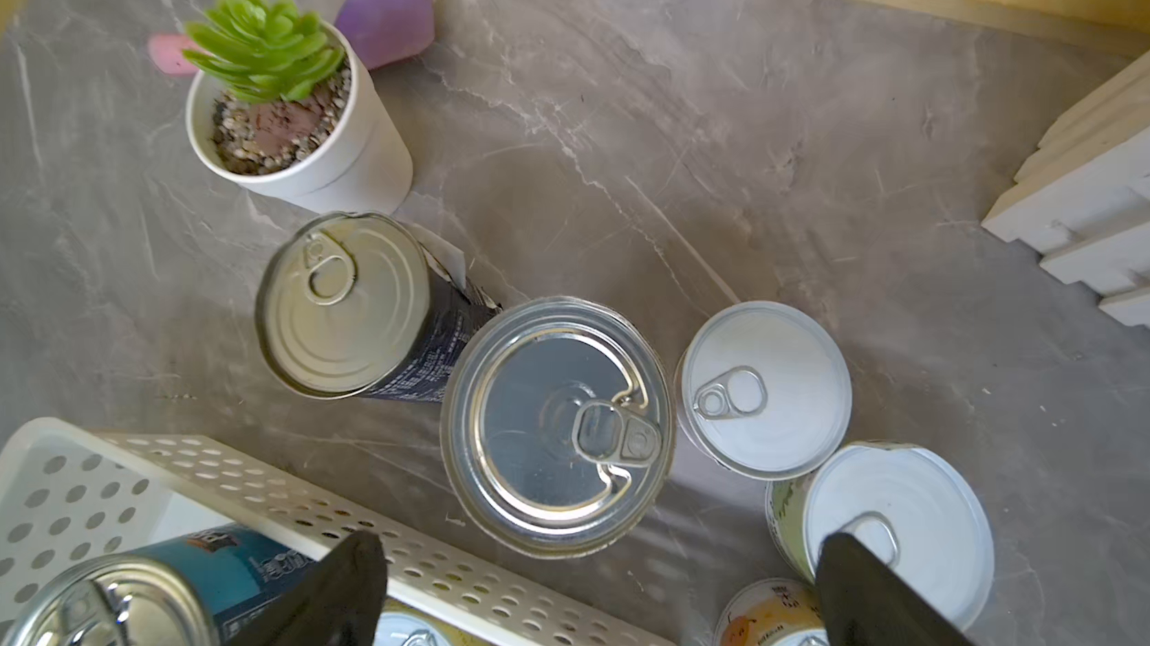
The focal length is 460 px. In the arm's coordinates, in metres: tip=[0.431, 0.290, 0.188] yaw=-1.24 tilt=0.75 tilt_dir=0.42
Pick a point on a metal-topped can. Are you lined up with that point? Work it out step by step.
Metal-topped can: pixel (557, 414)
Where the gripper would land if lowered vertically: (610, 508)
Error right in the picture: about -0.020 m
Error up in the picture: about 0.029 m
Picture right, in the arm's axes = (cos(yaw), sin(yaw)) = (cos(-1.24), sin(-1.24)) = (0.325, -0.946)
Picture up, in the arm's axes = (-sin(yaw), cos(yaw)) = (0.946, 0.325)
Move = error right * picture right + error up * picture up = -0.020 * (0.325, -0.946) + 0.029 * (0.946, 0.325) = (0.021, 0.028) m
Goal = tip + move = (0.431, 0.290) + (0.021, 0.028) = (0.452, 0.318) m
Length of the move = sqrt(0.021^2 + 0.028^2) = 0.035 m
Lined up (within 0.02 m)? 0.035 >= 0.02, so no
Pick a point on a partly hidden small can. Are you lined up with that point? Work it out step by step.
Partly hidden small can: pixel (369, 319)
Where the gripper would land if lowered vertically: (610, 508)
Error right in the picture: about -0.098 m
Error up in the picture: about 0.064 m
Picture right, in the arm's axes = (cos(yaw), sin(yaw)) = (cos(-1.24), sin(-1.24)) = (0.325, -0.946)
Picture up, in the arm's axes = (-sin(yaw), cos(yaw)) = (0.946, 0.325)
Move = error right * picture right + error up * picture up = -0.098 * (0.325, -0.946) + 0.064 * (0.946, 0.325) = (0.029, 0.114) m
Goal = tip + move = (0.431, 0.290) + (0.029, 0.114) = (0.460, 0.404) m
Length of the move = sqrt(0.029^2 + 0.114^2) = 0.118 m
Lined up (within 0.02 m)? 0.118 >= 0.02, so no
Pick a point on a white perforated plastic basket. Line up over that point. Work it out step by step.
White perforated plastic basket: pixel (80, 494)
Where the gripper would land if lowered vertically: (610, 508)
Error right in the picture: about -0.275 m
Error up in the picture: about -0.006 m, ignoring height (the point only appears above the landing spot because of the viewpoint)
Picture right, in the arm's axes = (cos(yaw), sin(yaw)) = (cos(-1.24), sin(-1.24)) = (0.325, -0.946)
Picture up, in the arm's axes = (-sin(yaw), cos(yaw)) = (0.946, 0.325)
Move = error right * picture right + error up * picture up = -0.275 * (0.325, -0.946) + (-0.006) * (0.946, 0.325) = (-0.095, 0.258) m
Goal = tip + move = (0.431, 0.290) + (-0.095, 0.258) = (0.336, 0.548) m
Length of the move = sqrt((-0.095)^2 + 0.258^2) = 0.275 m
Lined up to begin with (within 0.02 m)? 0.275 >= 0.02, so no
